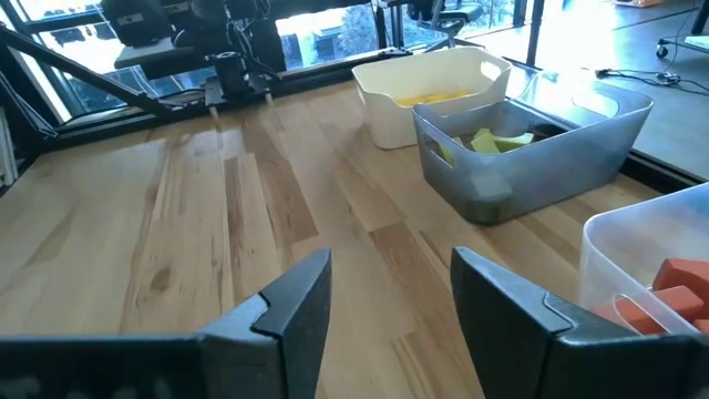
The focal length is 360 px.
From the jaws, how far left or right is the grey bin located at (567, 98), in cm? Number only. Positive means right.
+22.8
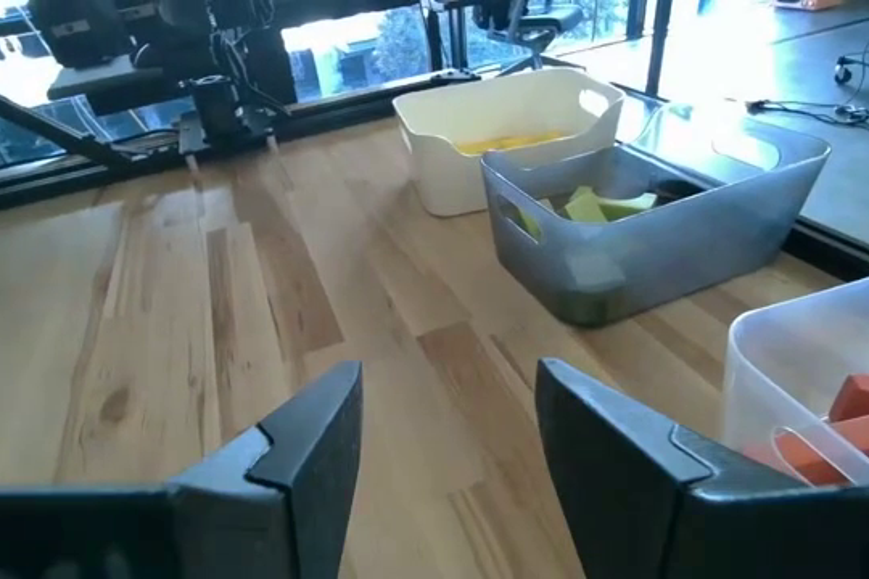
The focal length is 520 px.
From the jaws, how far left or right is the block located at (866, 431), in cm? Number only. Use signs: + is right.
+18.1
